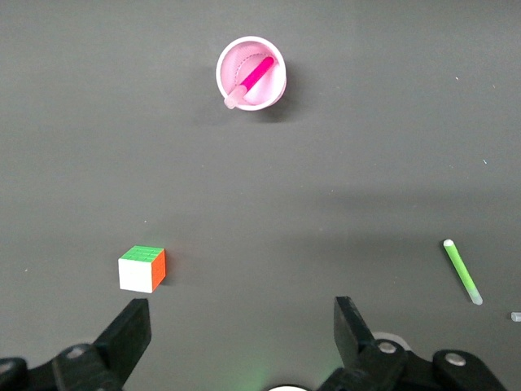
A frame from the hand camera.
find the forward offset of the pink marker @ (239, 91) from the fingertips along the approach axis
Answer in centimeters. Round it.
Along the tool axis, the pink marker @ (239, 91) sits beyond the tool tip by 29 cm.

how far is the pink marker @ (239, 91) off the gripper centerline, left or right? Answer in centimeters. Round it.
The lateral offset of the pink marker @ (239, 91) from the gripper fingertips is 2 cm left.

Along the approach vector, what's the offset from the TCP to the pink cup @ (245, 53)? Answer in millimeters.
The gripper's remaining advance to be level with the pink cup @ (245, 53) is 286 mm.

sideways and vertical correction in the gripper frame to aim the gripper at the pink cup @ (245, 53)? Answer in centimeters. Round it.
To line the gripper up with the pink cup @ (245, 53) in its own frame, it should move 1 cm left and 24 cm up.

